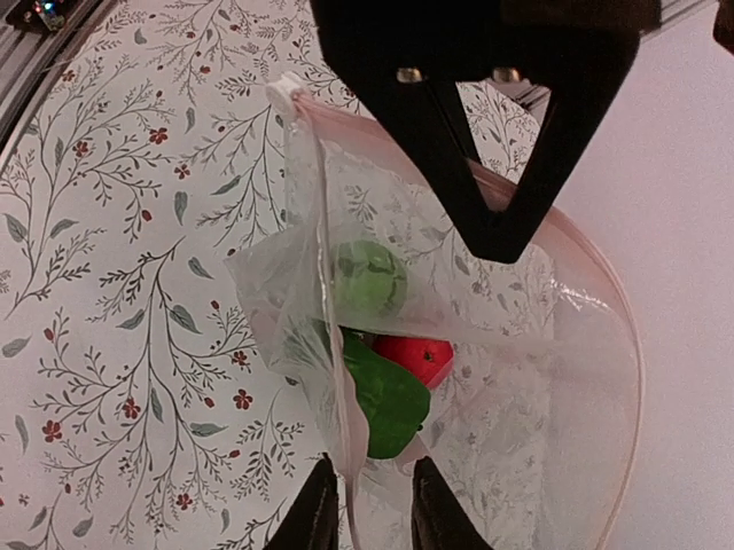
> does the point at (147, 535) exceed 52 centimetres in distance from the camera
No
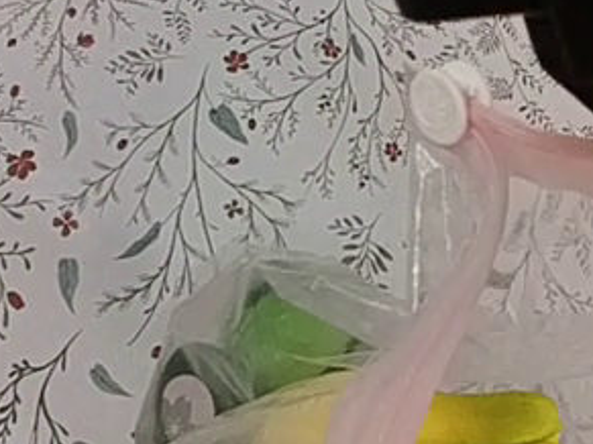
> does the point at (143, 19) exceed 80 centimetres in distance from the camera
No
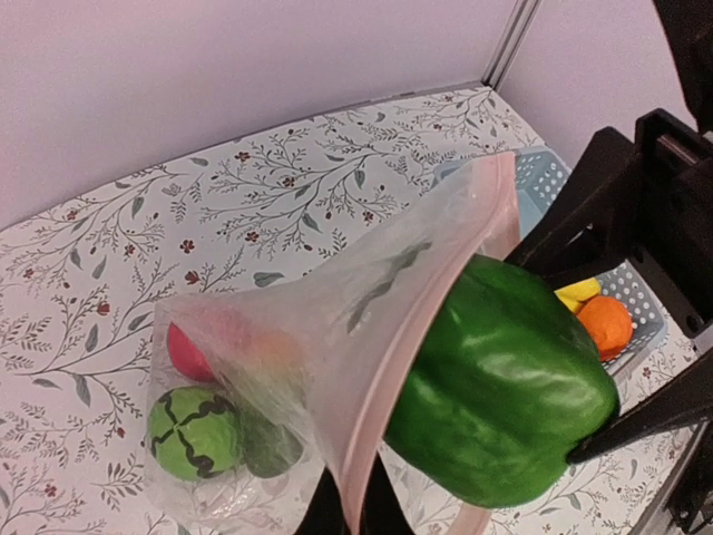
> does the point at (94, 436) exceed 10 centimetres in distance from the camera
Yes
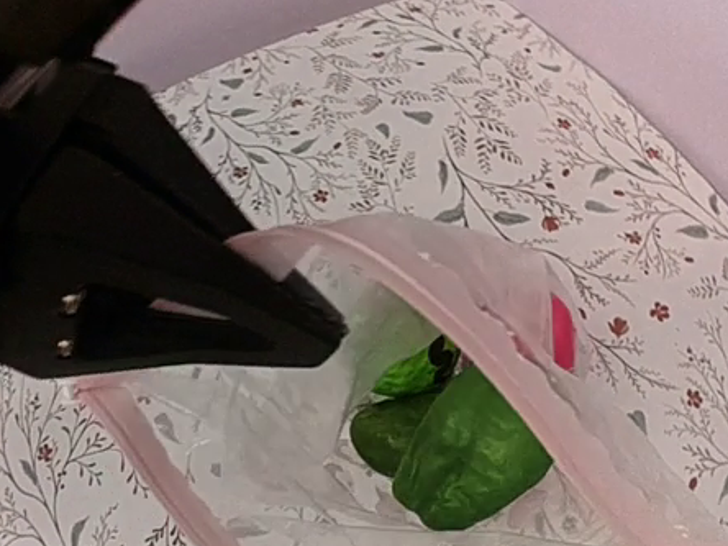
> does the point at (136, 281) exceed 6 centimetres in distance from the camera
Yes
